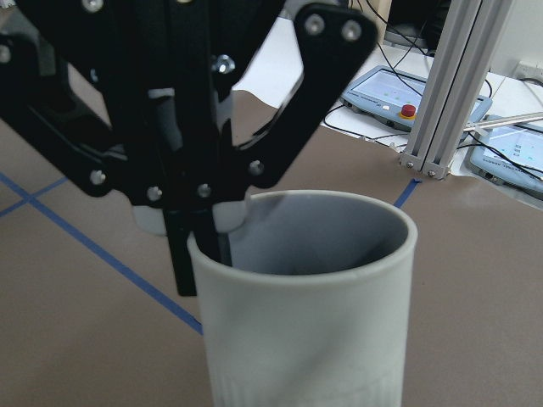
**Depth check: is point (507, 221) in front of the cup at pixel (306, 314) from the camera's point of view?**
nope

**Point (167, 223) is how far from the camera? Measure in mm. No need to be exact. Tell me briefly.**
Looks like 159 millimeters.

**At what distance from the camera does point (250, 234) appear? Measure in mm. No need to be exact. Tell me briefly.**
Roughly 193 millimeters from the viewpoint.

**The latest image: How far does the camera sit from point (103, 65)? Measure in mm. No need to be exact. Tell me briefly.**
123 millimeters.

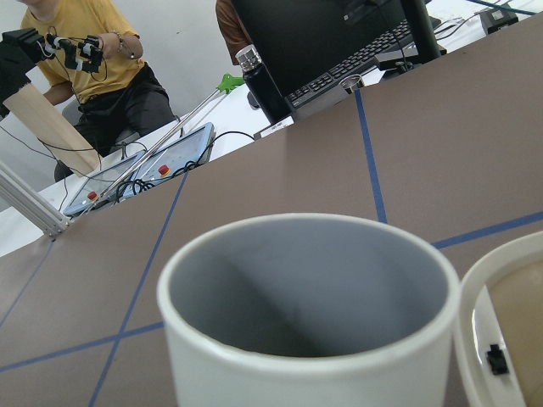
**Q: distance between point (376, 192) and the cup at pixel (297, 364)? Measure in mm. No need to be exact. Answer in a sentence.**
It comes to 438 millimeters.

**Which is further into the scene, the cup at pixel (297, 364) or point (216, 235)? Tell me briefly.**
Looks like point (216, 235).

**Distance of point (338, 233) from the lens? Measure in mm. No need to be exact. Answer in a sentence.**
That's 150 millimeters.

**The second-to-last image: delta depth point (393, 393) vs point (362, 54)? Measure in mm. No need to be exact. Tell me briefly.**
68 millimeters more distance.

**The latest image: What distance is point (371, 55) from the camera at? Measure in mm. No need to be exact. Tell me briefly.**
Looks like 926 millimeters.

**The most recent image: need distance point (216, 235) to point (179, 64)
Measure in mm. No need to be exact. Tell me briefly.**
Roughly 2810 millimeters in a straight line.

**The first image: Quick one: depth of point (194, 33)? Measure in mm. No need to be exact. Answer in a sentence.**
The camera is 120 millimeters from point (194, 33).

